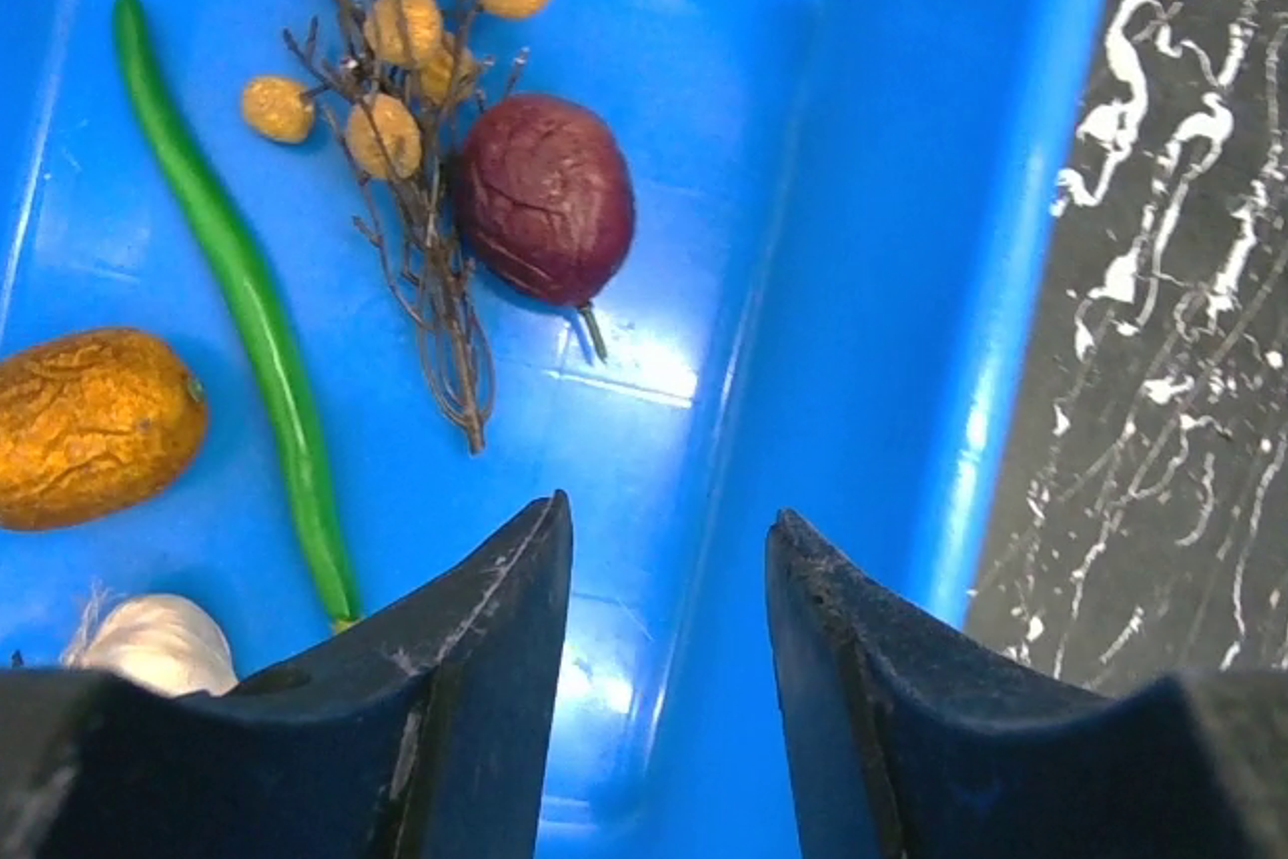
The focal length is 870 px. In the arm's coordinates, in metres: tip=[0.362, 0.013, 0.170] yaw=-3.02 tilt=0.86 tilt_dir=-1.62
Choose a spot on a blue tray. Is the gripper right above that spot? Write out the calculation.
Blue tray: pixel (829, 74)
Where the gripper would land: (586, 459)
Gap right in the picture ≈ 0.084 m
Gap up in the picture ≈ 0.135 m
Picture right, in the arm's axes = (cos(yaw), sin(yaw)) = (cos(-3.02), sin(-3.02)) = (-0.993, -0.121)
Picture up, in the arm's axes = (-sin(yaw), cos(yaw)) = (0.121, -0.993)
Move = gap right · picture right + gap up · picture up = 0.084 · (-0.993, -0.121) + 0.135 · (0.121, -0.993) = (-0.067, -0.144) m
New position = tip + move = (0.362, 0.013) + (-0.067, -0.144) = (0.295, -0.131) m
Distance to move = √((-0.067)² + (-0.144)²) = 0.159 m
Lined up (within 0.02 m)? 0.159 ≥ 0.02, so no
